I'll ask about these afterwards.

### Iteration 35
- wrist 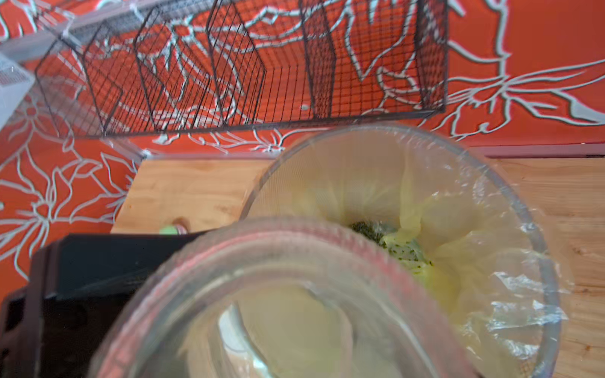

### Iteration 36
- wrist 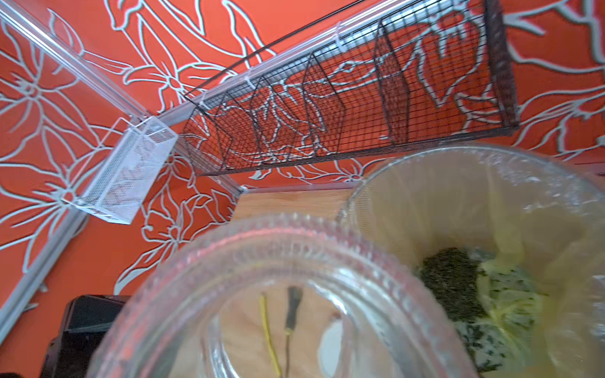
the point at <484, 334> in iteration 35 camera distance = 7.6 inches.
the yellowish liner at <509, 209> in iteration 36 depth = 12.4 inches.
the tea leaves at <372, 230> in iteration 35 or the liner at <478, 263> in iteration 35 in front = The liner.
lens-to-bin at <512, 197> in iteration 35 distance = 8.3 inches.
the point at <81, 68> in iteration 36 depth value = 23.7 inches.
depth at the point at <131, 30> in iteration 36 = 18.8 inches.
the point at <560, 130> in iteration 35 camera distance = 18.5 inches.
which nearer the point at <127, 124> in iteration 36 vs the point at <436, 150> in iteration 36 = The point at <436, 150> in iteration 36.
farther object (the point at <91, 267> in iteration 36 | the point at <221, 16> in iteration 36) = The point at <91, 267> in iteration 36.
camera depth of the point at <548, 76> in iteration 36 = 14.9 inches.
